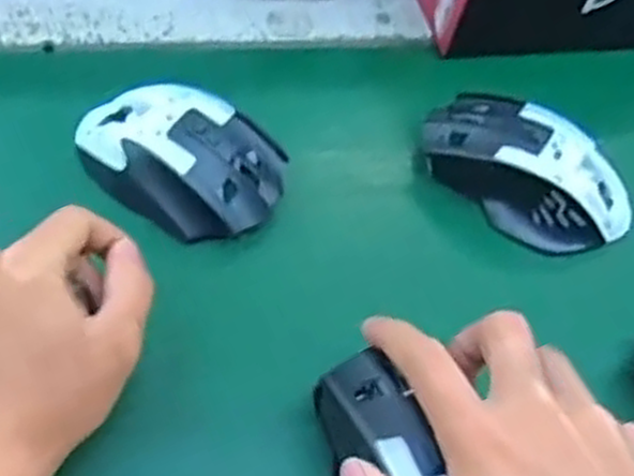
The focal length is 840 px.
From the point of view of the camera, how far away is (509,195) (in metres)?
0.467

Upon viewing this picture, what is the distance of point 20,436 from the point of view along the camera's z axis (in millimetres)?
299

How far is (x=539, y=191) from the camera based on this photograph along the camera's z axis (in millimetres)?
460

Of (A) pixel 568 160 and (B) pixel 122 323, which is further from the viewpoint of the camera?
(A) pixel 568 160

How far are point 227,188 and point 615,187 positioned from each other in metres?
0.212

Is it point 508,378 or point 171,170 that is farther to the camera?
point 171,170

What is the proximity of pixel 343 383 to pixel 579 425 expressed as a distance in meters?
0.090

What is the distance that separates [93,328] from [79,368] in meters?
0.018

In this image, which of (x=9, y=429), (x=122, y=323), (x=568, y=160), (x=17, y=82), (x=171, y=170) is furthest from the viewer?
(x=17, y=82)

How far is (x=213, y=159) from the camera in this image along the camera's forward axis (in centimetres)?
42.5

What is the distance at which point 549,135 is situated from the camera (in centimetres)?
47.3

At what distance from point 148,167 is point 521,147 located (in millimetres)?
195

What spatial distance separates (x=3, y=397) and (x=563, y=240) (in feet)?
0.985

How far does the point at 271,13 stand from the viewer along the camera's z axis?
0.546 m

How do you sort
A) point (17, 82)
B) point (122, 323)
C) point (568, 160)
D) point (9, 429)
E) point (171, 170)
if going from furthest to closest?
point (17, 82)
point (568, 160)
point (171, 170)
point (122, 323)
point (9, 429)

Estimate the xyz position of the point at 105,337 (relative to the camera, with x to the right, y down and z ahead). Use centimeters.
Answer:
(-8.4, 3.9, 32.4)

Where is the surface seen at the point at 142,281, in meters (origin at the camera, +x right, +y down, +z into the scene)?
(-0.074, 0.018, 0.349)

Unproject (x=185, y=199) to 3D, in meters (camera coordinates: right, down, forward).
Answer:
(-0.067, -0.019, 0.421)

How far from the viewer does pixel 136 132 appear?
43.0 centimetres

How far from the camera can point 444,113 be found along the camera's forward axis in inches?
19.53

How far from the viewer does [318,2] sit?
0.553 meters

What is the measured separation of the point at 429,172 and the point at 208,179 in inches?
5.19

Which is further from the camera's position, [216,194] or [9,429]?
[216,194]
